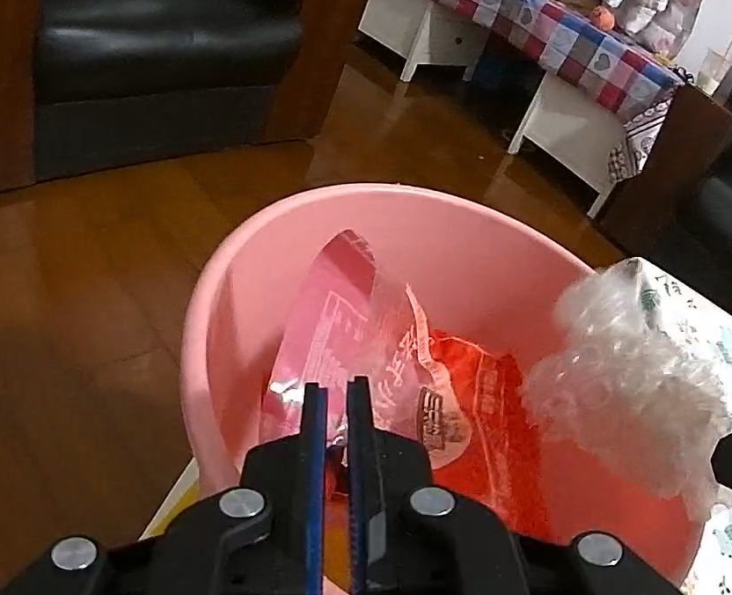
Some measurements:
- Any idea how far the wad at <624, 391> is from the surface at <666, 187>? Use cm.
= 145.3
- Which is farther out, the surface at <666, 187> or the wad at <624, 391>?
= surface at <666, 187>
- How far does the camera sit from the round pink plastic basin at <228, 294>? Use cm.
= 19.2
